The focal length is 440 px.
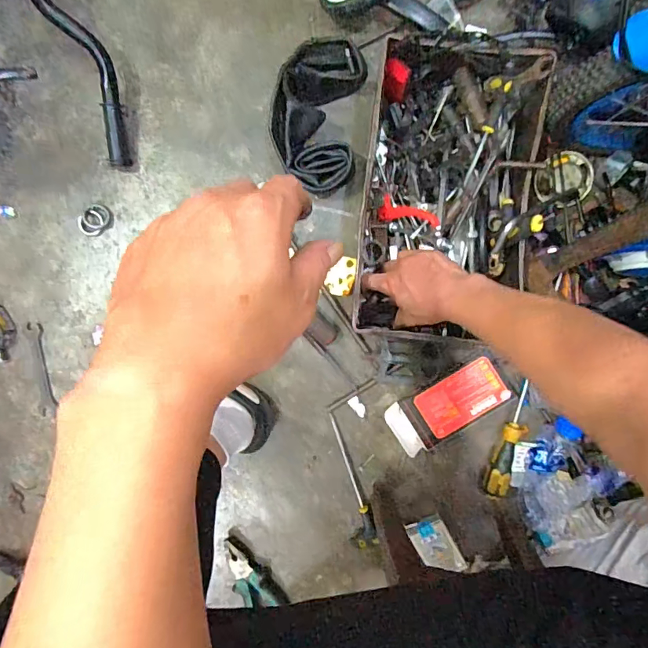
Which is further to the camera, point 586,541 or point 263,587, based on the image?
point 263,587

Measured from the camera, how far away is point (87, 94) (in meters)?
0.64

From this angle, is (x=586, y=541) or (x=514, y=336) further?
(x=586, y=541)

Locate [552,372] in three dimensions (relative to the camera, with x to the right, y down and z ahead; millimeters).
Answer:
(169, 36, 329)

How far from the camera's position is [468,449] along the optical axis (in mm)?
677

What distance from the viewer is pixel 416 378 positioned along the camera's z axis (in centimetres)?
65.3

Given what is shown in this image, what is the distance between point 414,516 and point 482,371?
0.795 feet

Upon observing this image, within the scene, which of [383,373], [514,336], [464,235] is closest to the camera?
[514,336]

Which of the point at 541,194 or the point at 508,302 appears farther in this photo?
the point at 541,194

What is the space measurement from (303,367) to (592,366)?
42.6 cm

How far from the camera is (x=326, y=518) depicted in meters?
0.68

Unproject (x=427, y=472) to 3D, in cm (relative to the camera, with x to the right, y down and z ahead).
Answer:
(15.9, 22.7, 67.9)

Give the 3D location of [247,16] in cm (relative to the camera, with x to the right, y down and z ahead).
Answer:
(-10.9, -43.7, 63.1)

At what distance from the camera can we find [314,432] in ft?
2.21

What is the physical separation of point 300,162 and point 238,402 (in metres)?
0.34

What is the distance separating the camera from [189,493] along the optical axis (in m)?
0.16

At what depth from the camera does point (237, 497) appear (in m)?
0.69

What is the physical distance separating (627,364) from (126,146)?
0.66 meters

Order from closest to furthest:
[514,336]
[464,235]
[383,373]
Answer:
1. [514,336]
2. [464,235]
3. [383,373]

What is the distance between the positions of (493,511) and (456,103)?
0.57 meters

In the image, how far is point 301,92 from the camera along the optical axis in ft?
1.96

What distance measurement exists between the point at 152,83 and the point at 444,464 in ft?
2.32

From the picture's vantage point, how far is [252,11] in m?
0.63
